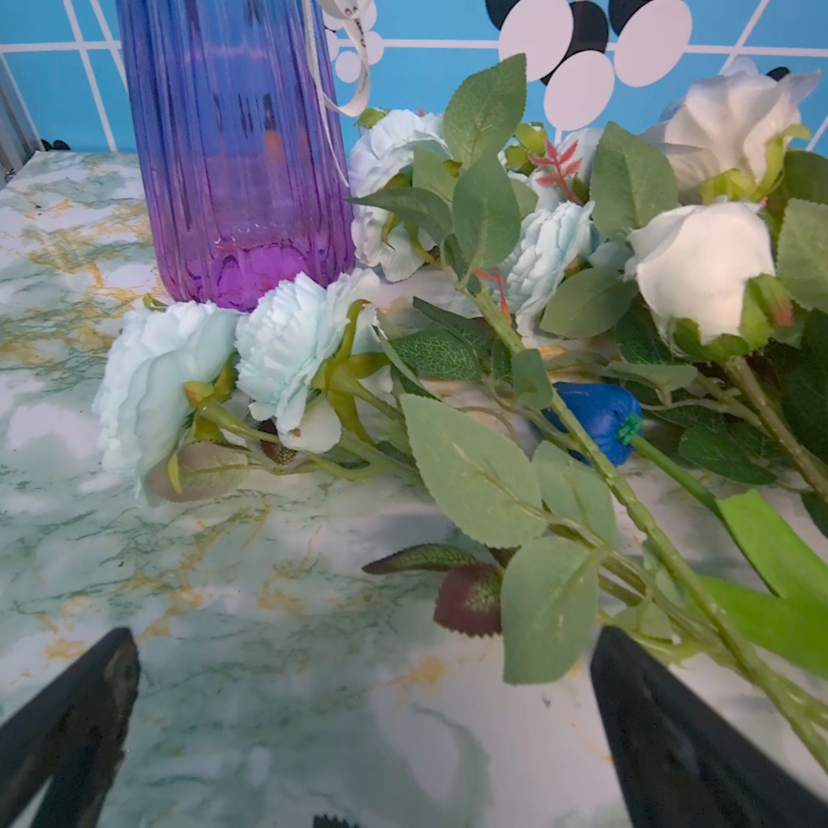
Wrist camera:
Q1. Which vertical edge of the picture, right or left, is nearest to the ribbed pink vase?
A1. left

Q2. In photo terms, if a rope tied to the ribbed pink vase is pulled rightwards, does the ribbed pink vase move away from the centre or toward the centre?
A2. toward the centre

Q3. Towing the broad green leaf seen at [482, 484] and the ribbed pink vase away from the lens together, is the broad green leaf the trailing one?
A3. yes

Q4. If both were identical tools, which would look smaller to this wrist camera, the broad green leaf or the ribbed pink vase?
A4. the ribbed pink vase

